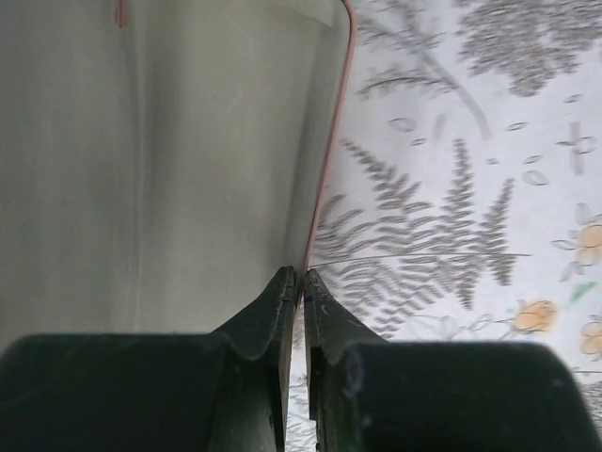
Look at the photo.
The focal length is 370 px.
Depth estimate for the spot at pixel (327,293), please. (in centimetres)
Looks like 11.4 cm.
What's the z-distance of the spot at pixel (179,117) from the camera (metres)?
It's about 0.130 m away.
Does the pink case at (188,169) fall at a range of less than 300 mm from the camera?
yes
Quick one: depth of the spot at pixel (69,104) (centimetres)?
12.8 cm or so.
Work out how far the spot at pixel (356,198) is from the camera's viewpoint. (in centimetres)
Roughly 14.5 cm from the viewpoint.
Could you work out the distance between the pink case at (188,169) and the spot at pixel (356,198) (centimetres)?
approx 6.5 cm
